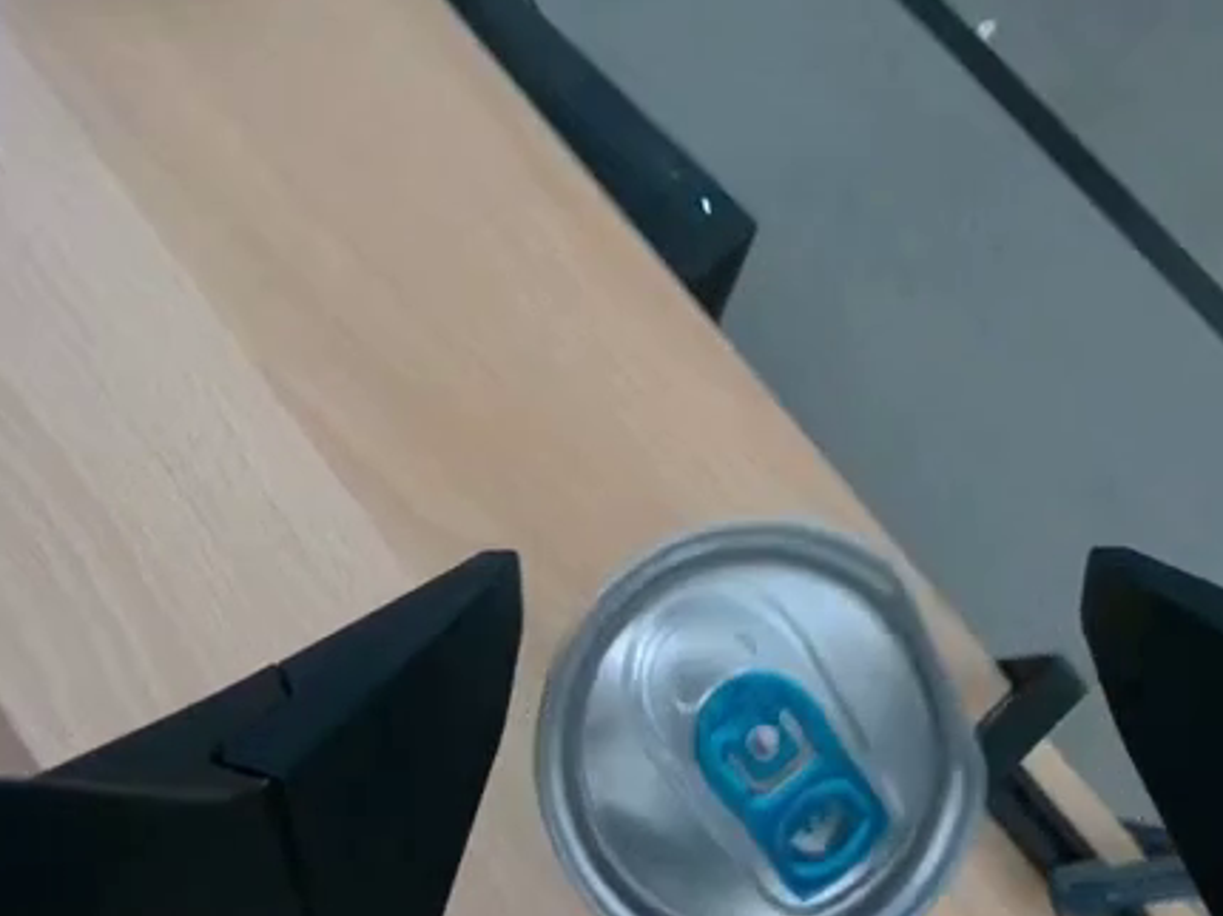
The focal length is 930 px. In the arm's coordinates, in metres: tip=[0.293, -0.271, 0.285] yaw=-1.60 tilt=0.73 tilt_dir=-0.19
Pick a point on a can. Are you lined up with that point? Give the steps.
Can: pixel (763, 772)
Going straight down, the gripper lands at: (802, 594)
Error right in the image ≈ -0.005 m
Error up in the image ≈ -0.021 m
Image right, in the arm's axes = (cos(yaw), sin(yaw)) = (cos(-1.60), sin(-1.60)) = (-0.029, -1.000)
Image up, in the arm's axes = (-sin(yaw), cos(yaw)) = (1.000, -0.029)
Move = error right * image right + error up * image up = -0.005 * (-0.029, -1.000) + (-0.021) * (1.000, -0.029) = (-0.021, 0.006) m
Goal = tip + move = (0.293, -0.271) + (-0.021, 0.006) = (0.272, -0.265) m
Distance to move = sqrt((-0.021)^2 + 0.006^2) = 0.022 m
Lined up (within 0.02 m)? 0.022 >= 0.02, so no
